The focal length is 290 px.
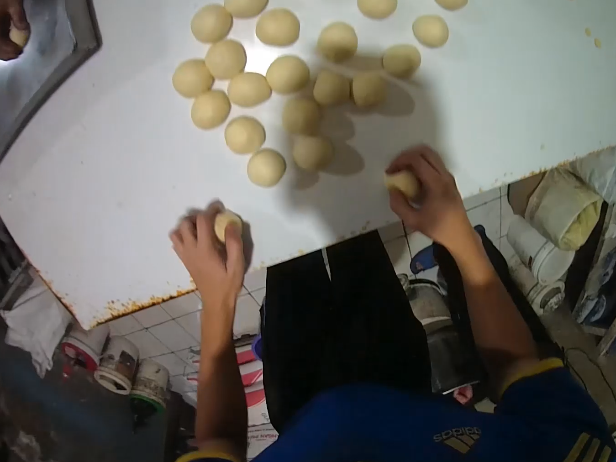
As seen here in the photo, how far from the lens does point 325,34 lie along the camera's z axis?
27.2 centimetres

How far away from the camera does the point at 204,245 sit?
14.20 inches

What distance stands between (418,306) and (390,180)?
1.207 metres

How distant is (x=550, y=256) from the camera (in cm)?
107.5

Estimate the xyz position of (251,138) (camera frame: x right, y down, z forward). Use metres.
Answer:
(-0.070, -0.113, 0.331)

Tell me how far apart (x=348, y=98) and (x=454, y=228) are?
0.215m

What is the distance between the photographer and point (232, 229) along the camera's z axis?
1.262 feet

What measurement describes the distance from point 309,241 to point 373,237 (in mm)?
382

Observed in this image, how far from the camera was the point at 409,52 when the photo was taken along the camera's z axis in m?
0.277

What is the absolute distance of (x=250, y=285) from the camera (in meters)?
1.494

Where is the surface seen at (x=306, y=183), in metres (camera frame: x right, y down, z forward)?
(-0.003, -0.066, 0.393)

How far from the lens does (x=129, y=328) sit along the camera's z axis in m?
1.581

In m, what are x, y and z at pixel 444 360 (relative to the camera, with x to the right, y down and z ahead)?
(0.636, 0.611, 1.127)

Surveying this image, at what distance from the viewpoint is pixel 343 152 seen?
1.225 ft

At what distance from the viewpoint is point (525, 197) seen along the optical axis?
1.098 metres

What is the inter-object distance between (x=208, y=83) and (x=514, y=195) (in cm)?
150.8

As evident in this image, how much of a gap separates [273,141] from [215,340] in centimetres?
28.8
